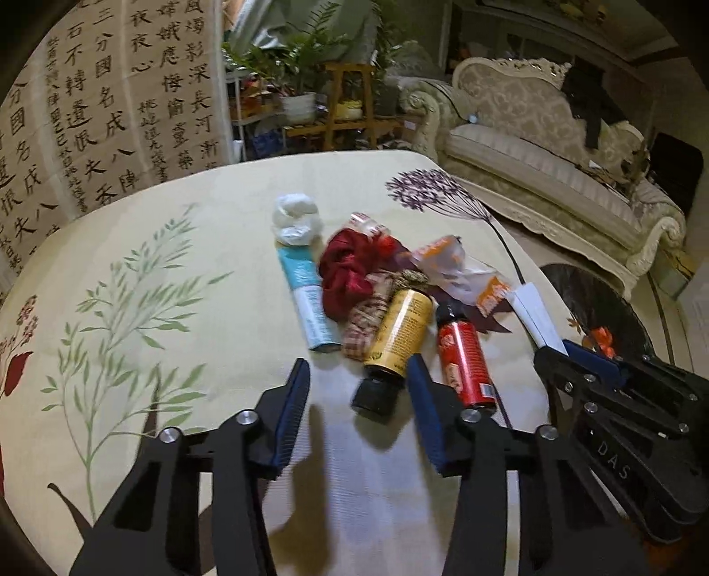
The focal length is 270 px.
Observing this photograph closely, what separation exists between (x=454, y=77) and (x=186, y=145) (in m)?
2.021

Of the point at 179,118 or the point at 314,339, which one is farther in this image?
the point at 179,118

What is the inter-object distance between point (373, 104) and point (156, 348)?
1264mm

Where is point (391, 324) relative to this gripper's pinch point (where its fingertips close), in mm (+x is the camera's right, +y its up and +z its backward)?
(17, 21, -6)

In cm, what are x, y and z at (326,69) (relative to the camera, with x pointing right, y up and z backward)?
(-12.5, 90.2, -78.8)

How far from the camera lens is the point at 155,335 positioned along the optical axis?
146mm

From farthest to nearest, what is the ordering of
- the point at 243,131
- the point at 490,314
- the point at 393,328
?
1. the point at 243,131
2. the point at 490,314
3. the point at 393,328

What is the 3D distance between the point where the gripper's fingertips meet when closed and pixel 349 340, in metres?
0.017

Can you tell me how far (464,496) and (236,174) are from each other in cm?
38.3

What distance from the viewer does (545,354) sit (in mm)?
129

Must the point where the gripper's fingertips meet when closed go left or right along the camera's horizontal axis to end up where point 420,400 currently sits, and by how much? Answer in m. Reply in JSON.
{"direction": "right", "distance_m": 0.023}

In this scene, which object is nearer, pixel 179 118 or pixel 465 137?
pixel 179 118

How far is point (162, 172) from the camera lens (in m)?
0.653

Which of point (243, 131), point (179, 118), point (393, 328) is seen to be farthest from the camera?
point (243, 131)

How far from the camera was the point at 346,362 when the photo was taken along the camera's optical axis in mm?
145

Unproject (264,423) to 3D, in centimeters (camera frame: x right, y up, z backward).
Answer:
(-2.9, -3.9, -7.5)

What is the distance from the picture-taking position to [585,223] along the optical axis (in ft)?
3.423

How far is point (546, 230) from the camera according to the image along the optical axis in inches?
48.22

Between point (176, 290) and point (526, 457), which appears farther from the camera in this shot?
point (176, 290)

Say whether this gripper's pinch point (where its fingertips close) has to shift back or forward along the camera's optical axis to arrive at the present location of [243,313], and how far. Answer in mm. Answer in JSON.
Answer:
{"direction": "forward", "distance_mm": 33}

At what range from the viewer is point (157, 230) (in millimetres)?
228

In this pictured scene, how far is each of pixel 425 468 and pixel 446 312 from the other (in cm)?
8.5

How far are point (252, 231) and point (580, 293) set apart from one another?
0.484 m

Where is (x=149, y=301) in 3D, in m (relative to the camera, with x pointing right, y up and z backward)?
(-0.161, -0.003, -0.165)

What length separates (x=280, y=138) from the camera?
1192 mm

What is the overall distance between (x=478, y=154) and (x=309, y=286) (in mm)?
1435

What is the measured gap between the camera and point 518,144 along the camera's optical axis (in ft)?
3.663
